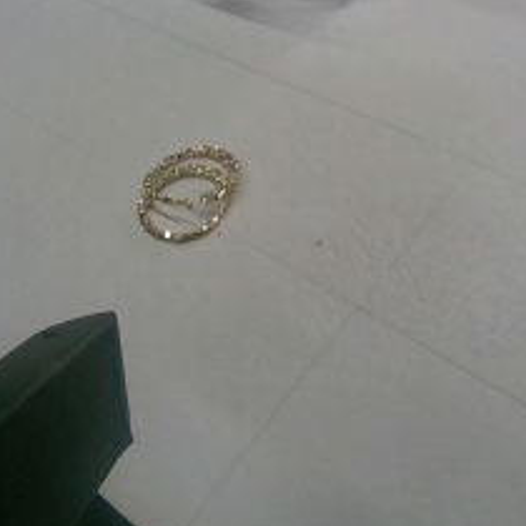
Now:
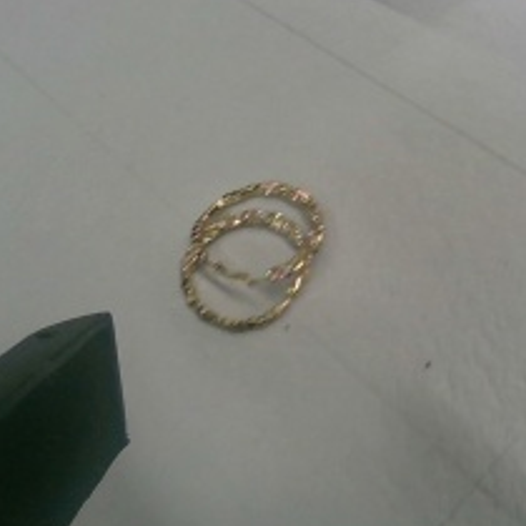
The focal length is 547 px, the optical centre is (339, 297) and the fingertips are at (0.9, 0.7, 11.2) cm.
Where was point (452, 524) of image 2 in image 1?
[342, 334]
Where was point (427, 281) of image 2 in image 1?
[314, 194]
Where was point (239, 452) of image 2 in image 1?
[191, 315]
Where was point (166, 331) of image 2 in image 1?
[130, 251]
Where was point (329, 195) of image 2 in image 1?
[240, 151]
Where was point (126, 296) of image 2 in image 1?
[98, 234]
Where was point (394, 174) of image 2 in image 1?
[286, 132]
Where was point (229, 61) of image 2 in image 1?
[158, 73]
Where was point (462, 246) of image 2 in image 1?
[337, 170]
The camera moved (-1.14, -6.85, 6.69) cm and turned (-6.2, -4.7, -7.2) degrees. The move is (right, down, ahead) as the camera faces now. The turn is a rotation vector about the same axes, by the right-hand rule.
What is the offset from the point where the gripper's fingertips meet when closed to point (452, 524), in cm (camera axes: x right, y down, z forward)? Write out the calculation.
Match in image 1: (342, 334)
Lens distortion: small
With the camera's turn undone = (342, 334) rotated by (6.2, 4.7, 7.2) degrees = (386, 278)
Shift in y = 278 − 524 = -246 px
Pixels from centre = 278 − 297 = -19 px
Depth = (focal length × move down − pixels from centre × move ahead) / shift = (547 × (-6.85) − (-19) × 6.69) / (-246) = (-3746.95 − (-127.11)) / (-246) = -3619.84 / (-246) = 14.7 cm
Right of the camera = (x − centre x) × depth / focal length = (452 − 339) × 14.7 / 547 = 3.0 cm
Down from the camera = (y − centre y) × depth / focal length = (524 − 297) × 14.7 / 547 = 6.1 cm
Offset = (right, down, depth) − fingertips = (3.0, 6.1, 14.7) − (0.9, 0.7, 11.2) = (2.1, 5.4, 3.5) cm
Between the fingers? no
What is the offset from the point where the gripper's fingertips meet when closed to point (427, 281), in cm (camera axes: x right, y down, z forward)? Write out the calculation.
Match in image 1: (314, 194)
Lens distortion: small
With the camera's turn undone = (314, 194) rotated by (6.2, 4.7, 7.2) degrees = (376, 132)
Shift in y = 132 − 281 = -149 px
Pixels from centre = 132 − 297 = -165 px
Depth = (focal length × move down − pixels from centre × move ahead) / shift = (547 × (-6.85) − (-165) × 6.69) / (-149) = (-3746.95 − (-1103.85)) / (-149) = -2643.1 / (-149) = 17.7 cm
Right of the camera = (x − centre x) × depth / focal length = (427 − 339) × 17.7 / 547 = 2.8 cm
Down from the camera = (y − centre y) × depth / focal length = (281 − 297) × 17.7 / 547 = -0.5 cm
Offset = (right, down, depth) − fingertips = (2.8, -0.5, 17.7) − (0.9, 0.7, 11.2) = (1.9, -1.2, 6.5) cm
Between the fingers? no
